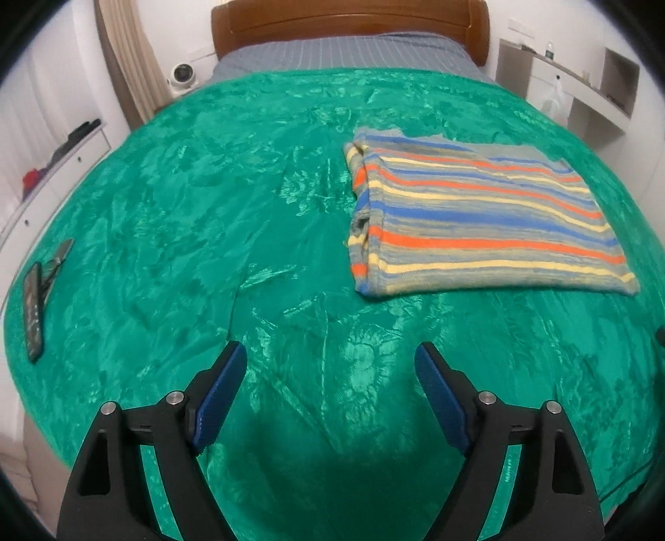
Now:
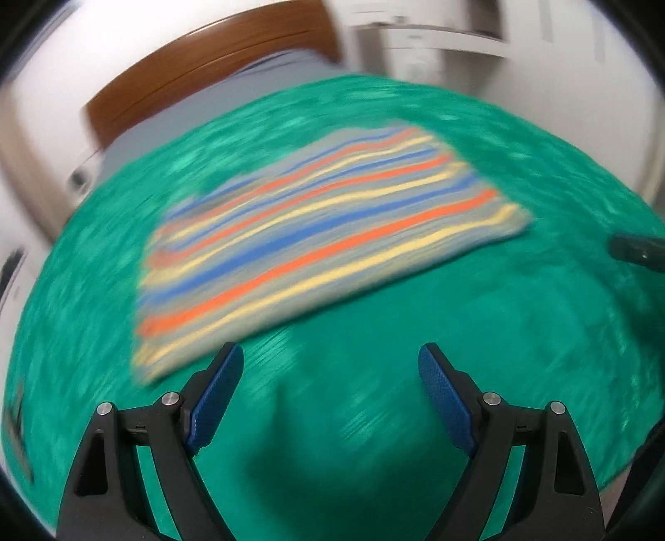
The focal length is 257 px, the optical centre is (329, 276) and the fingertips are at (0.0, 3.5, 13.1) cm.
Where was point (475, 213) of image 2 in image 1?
[617, 269]
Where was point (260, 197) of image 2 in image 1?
[475, 170]
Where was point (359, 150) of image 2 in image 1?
[547, 174]
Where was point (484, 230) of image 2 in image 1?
[619, 282]
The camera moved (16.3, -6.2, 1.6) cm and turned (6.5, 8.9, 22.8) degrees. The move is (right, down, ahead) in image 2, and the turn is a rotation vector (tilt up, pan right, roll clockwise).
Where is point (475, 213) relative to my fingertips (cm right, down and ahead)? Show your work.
Same point in image 1: (617, 269)
Lens distortion: too large to triangulate
Estimated depth ≈ 19.6 cm
Right of the camera ≈ 12.9 cm
Down from the camera ≈ -5.6 cm
Offset = (right, down, depth) - fingertips = (12.9, -5.6, 19.6) - (0.0, 3.5, 13.1) = (12.9, -9.1, 6.5) cm
Between the fingers? no
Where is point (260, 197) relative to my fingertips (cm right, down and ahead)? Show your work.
Same point in image 1: (475, 170)
Lens distortion: too large to triangulate
Estimated depth ≈ 28.6 cm
Right of the camera ≈ -8.1 cm
Down from the camera ≈ -9.3 cm
Offset = (right, down, depth) - fingertips = (-8.1, -9.3, 28.6) - (0.0, 3.5, 13.1) = (-8.1, -12.8, 15.5) cm
Between the fingers? no
